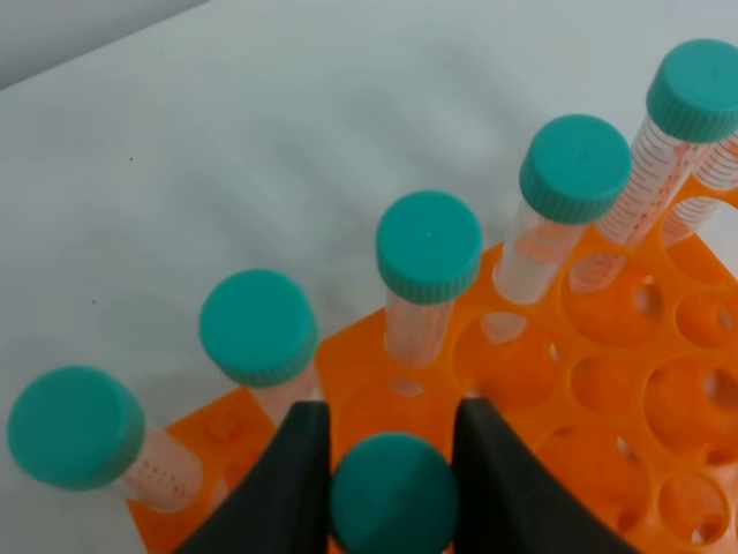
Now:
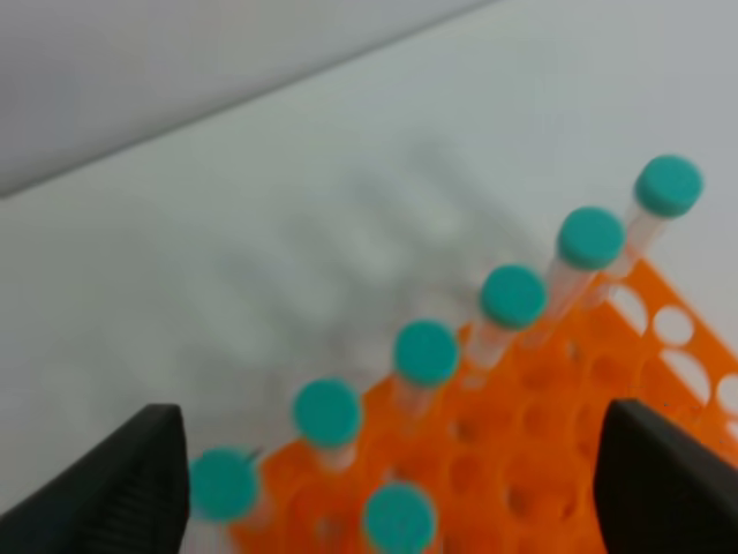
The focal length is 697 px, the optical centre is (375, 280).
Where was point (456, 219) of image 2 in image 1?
[483, 133]
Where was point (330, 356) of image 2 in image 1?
[324, 307]
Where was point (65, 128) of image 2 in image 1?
out of view
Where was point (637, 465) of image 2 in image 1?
on the gripper
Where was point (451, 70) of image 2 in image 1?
out of view
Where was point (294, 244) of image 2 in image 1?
[277, 170]
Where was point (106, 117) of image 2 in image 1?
[40, 24]
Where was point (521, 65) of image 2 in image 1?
out of view
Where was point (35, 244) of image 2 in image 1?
out of view
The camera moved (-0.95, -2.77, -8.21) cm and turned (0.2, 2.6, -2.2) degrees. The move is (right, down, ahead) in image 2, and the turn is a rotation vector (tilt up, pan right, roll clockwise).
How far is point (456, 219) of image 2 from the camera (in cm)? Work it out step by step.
In image 1: (483, 133)
Lens distortion: small
Without the rotation = (483, 133) rotated by (-0.2, -2.6, 2.2) degrees = (456, 140)
Shift in y = 140 − 219 = -79 px
Pixels from centre = 140 − 280 = -140 px
Depth = (focal length × move down − pixels from centre × move ahead) / shift = (697 × (-2.77) − (-140) × (-8.21)) / (-79) = (-1930.69 − 1149.4) / (-79) = -3080.09 / (-79) = 39.0 cm
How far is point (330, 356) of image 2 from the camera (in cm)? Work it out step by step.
In image 1: (324, 307)
Lens distortion: small
Without the rotation = (324, 307) rotated by (-0.2, -2.6, 2.2) degrees = (291, 307)
Shift in y = 307 − 356 = -49 px
Pixels from centre = 307 − 280 = 27 px
Depth = (focal length × move down − pixels from centre × move ahead) / shift = (697 × (-2.77) − 27 × (-8.21)) / (-49) = (-1930.69 − (-221.67)) / (-49) = -1709.02 / (-49) = 34.9 cm
